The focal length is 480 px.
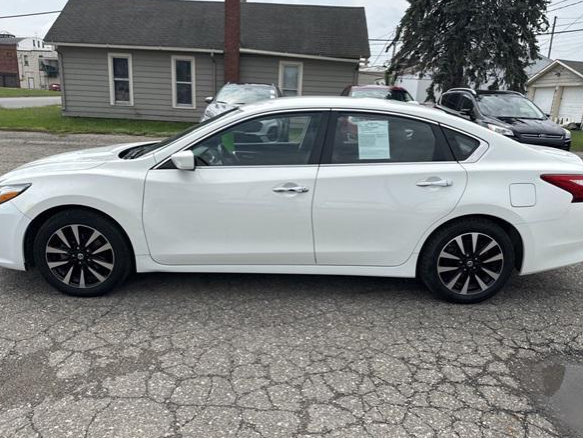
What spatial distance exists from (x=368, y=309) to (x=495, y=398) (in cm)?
118

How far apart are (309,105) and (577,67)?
1177 inches

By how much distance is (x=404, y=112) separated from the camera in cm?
374

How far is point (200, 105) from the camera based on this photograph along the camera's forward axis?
18017 millimetres

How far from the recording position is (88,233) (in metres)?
3.64

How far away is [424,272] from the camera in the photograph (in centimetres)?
377

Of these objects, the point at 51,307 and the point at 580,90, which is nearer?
the point at 51,307

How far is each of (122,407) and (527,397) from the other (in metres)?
2.26

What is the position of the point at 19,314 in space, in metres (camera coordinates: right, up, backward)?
(-1.97, -0.69, -3.46)

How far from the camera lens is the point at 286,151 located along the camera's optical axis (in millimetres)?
3690

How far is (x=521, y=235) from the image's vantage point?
3681mm

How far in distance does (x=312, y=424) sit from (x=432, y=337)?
1.26 meters

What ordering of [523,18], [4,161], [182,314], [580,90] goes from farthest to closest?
[580,90]
[523,18]
[4,161]
[182,314]

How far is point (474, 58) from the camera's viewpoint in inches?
612

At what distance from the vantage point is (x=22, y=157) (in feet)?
32.7

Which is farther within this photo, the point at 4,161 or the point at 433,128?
the point at 4,161

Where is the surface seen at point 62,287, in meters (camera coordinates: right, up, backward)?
(-1.78, -0.53, -3.70)

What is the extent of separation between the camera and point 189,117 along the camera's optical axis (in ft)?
59.7

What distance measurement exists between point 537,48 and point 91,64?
51.8 ft

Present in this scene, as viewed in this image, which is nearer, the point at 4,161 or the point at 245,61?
the point at 4,161

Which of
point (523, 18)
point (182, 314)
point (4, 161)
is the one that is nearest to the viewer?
point (182, 314)

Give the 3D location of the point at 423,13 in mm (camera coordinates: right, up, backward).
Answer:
(4572, 7092, -16562)

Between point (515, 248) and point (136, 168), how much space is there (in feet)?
9.85
